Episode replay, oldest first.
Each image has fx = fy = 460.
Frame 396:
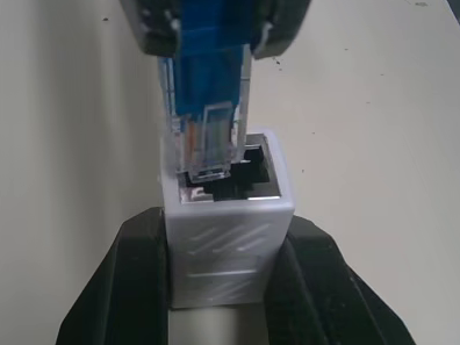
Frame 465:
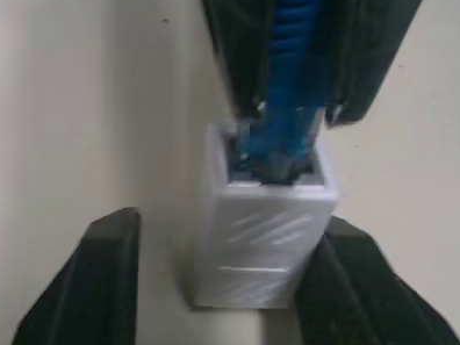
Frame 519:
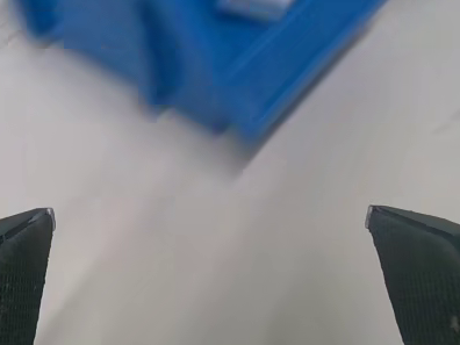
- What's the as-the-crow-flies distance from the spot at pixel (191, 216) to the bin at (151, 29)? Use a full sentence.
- A string stretched from the spot at pixel (191, 216) to the bin at (151, 29) would measure 7.7 cm.
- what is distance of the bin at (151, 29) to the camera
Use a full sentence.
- The distance between the lens and the bin at (151, 29) is 17.5 cm.
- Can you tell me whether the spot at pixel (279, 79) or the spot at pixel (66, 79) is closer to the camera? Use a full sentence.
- Of the spot at pixel (279, 79) and the spot at pixel (66, 79), the camera is closer to the spot at pixel (279, 79).
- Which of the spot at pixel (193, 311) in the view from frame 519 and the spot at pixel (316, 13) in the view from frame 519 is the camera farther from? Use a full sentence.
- Comparing the spot at pixel (193, 311) in the view from frame 519 with the spot at pixel (316, 13) in the view from frame 519, the object at greater depth is the spot at pixel (316, 13) in the view from frame 519.
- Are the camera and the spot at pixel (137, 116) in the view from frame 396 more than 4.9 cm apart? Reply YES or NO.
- YES
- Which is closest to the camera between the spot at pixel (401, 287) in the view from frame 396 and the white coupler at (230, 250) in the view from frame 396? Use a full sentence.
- Depth-wise, of the spot at pixel (401, 287) in the view from frame 396 and the white coupler at (230, 250) in the view from frame 396, the nearer is the white coupler at (230, 250) in the view from frame 396.
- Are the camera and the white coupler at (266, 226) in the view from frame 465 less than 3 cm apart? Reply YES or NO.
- NO
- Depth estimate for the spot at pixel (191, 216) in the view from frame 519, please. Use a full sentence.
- The camera is separated from the spot at pixel (191, 216) in the view from frame 519 by 19.4 cm.
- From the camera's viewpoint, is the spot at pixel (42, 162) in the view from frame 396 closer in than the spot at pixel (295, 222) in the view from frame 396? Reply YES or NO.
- NO
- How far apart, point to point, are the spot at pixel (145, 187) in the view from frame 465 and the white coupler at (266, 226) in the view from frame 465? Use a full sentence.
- Measured point to point, the spot at pixel (145, 187) in the view from frame 465 and the white coupler at (266, 226) in the view from frame 465 are 4.1 cm apart.
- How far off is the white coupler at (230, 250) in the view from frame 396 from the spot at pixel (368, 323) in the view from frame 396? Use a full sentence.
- The straight-line distance between the spot at pixel (368, 323) in the view from frame 396 and the white coupler at (230, 250) in the view from frame 396 is 2.5 cm.
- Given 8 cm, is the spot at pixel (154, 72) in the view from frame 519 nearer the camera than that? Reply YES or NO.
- NO
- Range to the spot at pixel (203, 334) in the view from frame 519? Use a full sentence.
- Measured from the camera, the spot at pixel (203, 334) in the view from frame 519 is 15.9 cm away.
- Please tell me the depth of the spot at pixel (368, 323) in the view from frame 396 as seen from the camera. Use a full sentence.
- The distance between the lens and the spot at pixel (368, 323) in the view from frame 396 is 6.6 cm.
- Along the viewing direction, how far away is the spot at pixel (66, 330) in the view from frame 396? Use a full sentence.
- The depth at the spot at pixel (66, 330) in the view from frame 396 is 6.1 cm.
